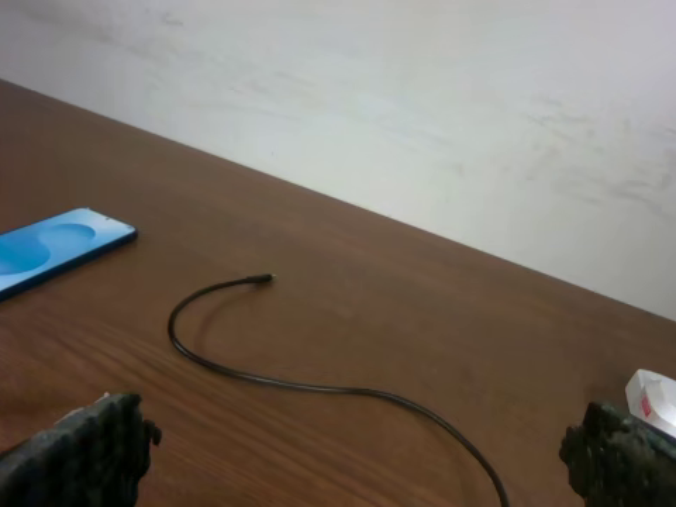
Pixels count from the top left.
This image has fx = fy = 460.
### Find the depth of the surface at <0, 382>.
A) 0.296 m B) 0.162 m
A)

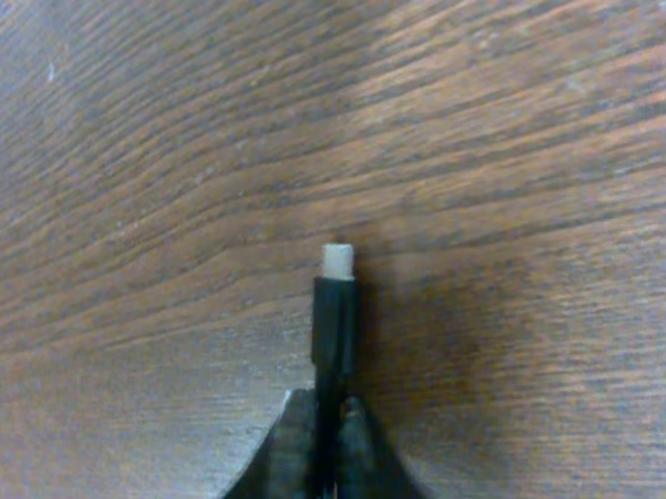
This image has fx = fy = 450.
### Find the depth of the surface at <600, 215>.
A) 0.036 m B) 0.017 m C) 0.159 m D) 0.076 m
D)

